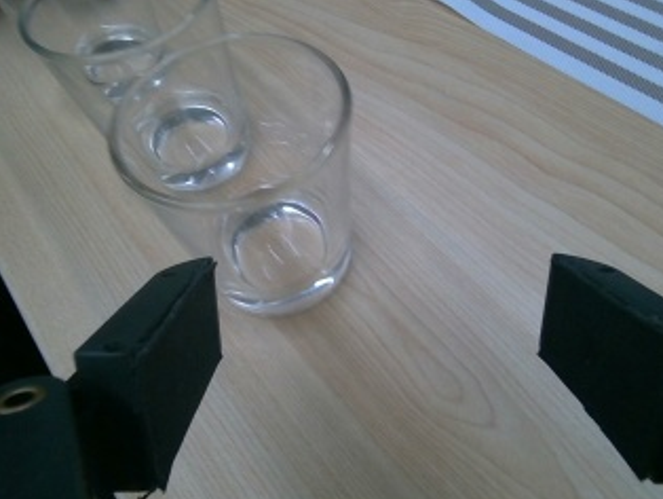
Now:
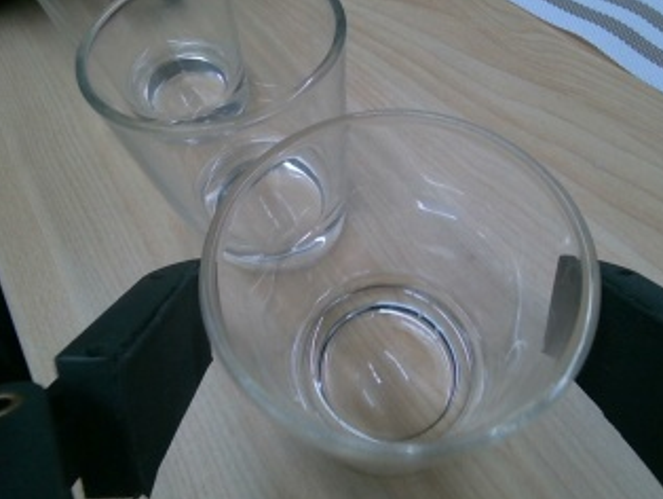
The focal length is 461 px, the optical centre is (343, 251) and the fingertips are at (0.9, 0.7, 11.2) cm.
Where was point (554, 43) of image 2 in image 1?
[420, 7]
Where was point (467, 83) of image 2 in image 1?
[349, 43]
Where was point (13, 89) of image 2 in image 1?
out of view
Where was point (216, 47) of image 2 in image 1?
[138, 27]
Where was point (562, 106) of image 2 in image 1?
[423, 54]
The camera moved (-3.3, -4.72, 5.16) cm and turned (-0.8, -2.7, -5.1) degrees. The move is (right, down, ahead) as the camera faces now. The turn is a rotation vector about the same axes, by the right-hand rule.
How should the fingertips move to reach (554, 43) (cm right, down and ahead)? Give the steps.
In image 1: (420, 7)
Lens distortion: small
Without the rotation = (420, 7) rotated by (0.8, 2.7, 5.1) degrees = (465, 5)
Parallax in x = 465 - 554 = -89 px
Pixels from centre = 465 - 343 = 122 px
Depth = (focal length × move right - pixels from centre × move ahead) / parallax = (461 × (-3.3) - 122 × 5.16) / (-89) = (-1521.3 - 629.52) / (-89) = -2150.82 / (-89) = 24.2 cm
Right of the camera = (x - centre x) × depth / focal length = (554 - 343) × 24.2 / 461 = 11.1 cm
Down from the camera = (y - centre y) × depth / focal length = (43 - 251) × 24.2 / 461 = -10.9 cm
Offset = (right, down, depth) - fingertips = (11.1, -10.9, 24.2) - (0.9, 0.7, 11.2) = (10.2, -11.6, 13.0) cm
Between the fingers? no
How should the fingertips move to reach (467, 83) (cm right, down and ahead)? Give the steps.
In image 1: (349, 43)
Lens distortion: small
Without the rotation = (349, 43) rotated by (0.8, 2.7, 5.1) degrees = (390, 37)
Parallax in x = 390 - 467 = -77 px
Pixels from centre = 390 - 343 = 47 px
Depth = (focal length × move right - pixels from centre × move ahead) / parallax = (461 × (-3.3) - 47 × 5.16) / (-77) = (-1521.3 - 242.52) / (-77) = -1763.82 / (-77) = 22.9 cm
Right of the camera = (x - centre x) × depth / focal length = (467 - 343) × 22.9 / 461 = 6.2 cm
Down from the camera = (y - centre y) × depth / focal length = (83 - 251) × 22.9 / 461 = -8.3 cm
Offset = (right, down, depth) - fingertips = (6.2, -8.3, 22.9) - (0.9, 0.7, 11.2) = (5.3, -9.0, 11.7) cm
Between the fingers? no
